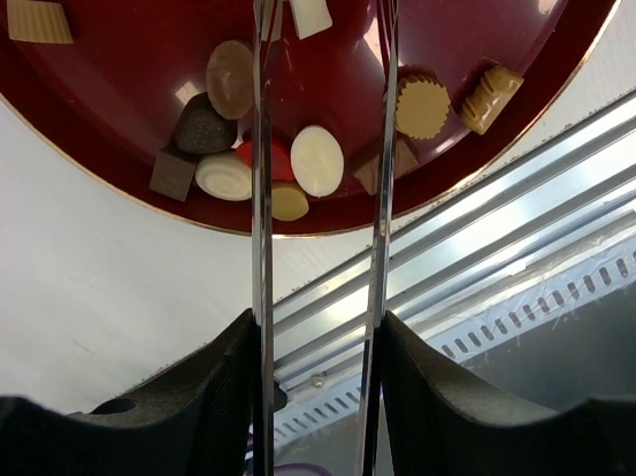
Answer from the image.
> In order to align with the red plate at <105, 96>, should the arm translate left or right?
left
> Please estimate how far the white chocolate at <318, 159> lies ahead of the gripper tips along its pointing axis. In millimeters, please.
114 millimeters
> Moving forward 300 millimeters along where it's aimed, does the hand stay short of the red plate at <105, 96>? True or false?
false
